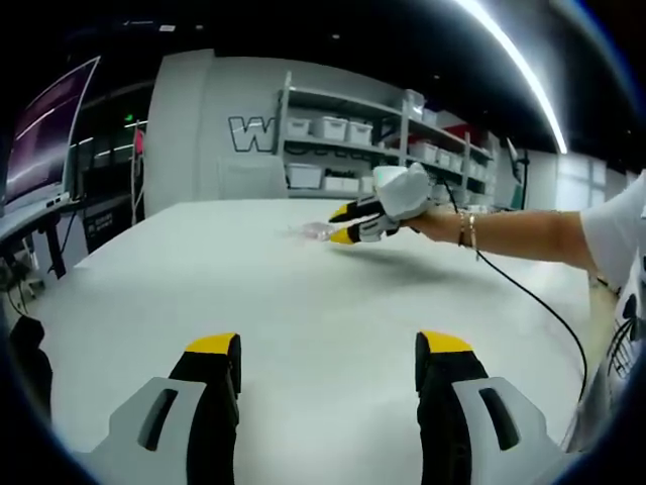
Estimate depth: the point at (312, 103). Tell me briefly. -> Around 2173 mm.
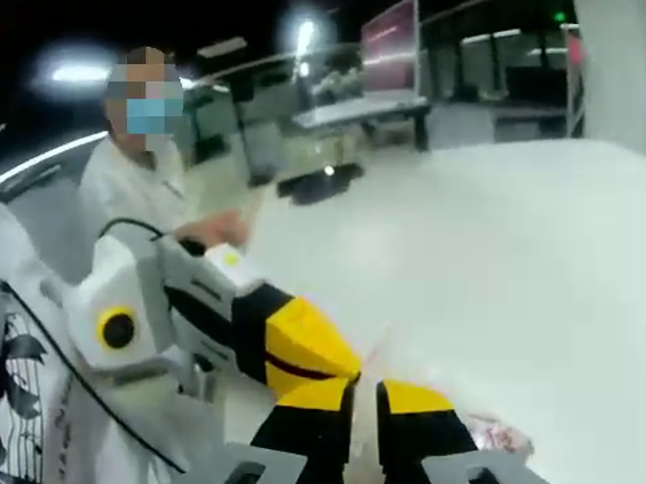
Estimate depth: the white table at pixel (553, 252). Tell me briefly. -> Around 244 mm.
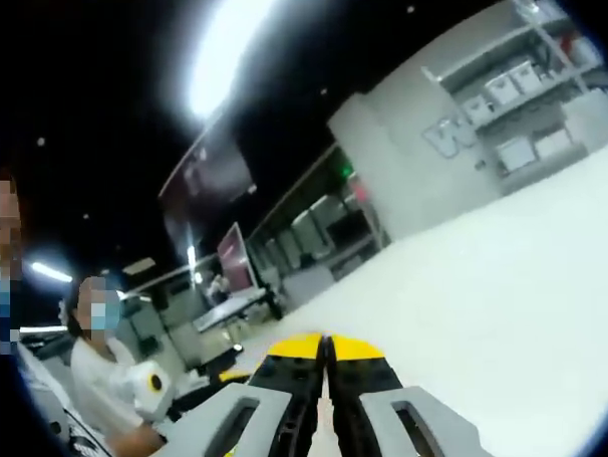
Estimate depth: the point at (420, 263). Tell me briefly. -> Around 579 mm.
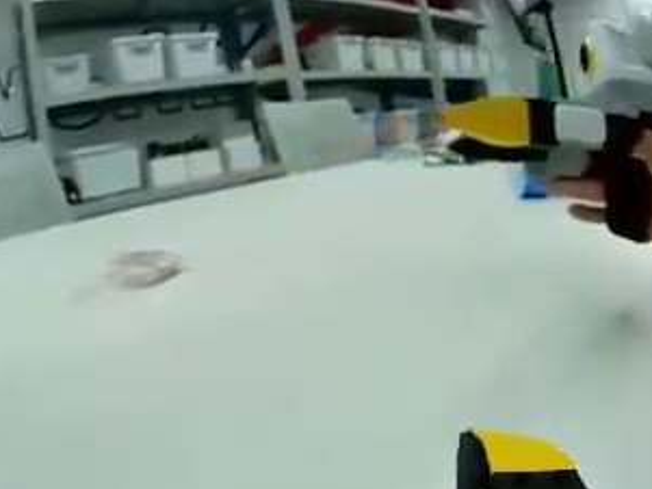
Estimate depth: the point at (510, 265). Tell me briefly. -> Around 416 mm.
